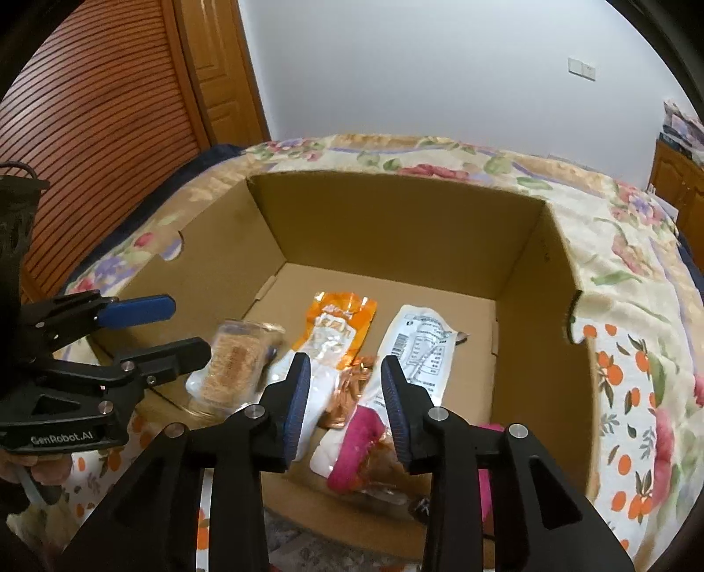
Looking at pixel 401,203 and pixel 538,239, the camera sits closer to pixel 538,239.
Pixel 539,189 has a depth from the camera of 0.474 m.
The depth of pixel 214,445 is 0.064 m.
